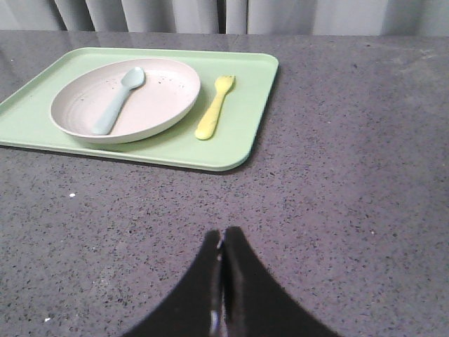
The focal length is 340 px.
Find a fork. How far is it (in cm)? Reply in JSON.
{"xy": [223, 83], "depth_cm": 49.4}
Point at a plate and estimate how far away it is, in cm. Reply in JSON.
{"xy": [158, 104], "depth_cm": 47.5}
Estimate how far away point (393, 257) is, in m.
0.281
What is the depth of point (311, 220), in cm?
31.4
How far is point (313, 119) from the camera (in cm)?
42.8
